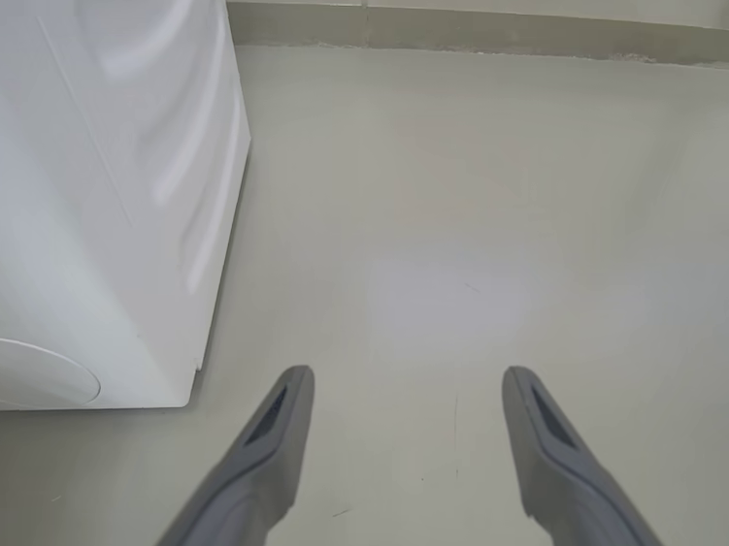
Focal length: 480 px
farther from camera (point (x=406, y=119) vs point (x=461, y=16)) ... Point (x=461, y=16).
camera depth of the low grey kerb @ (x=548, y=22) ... 0.872 metres.
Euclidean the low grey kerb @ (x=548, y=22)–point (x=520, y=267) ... 0.584 metres.
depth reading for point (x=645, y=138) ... 0.723 metres.
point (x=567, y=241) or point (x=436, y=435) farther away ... Point (x=567, y=241).
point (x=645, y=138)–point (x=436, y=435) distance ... 0.604 metres.
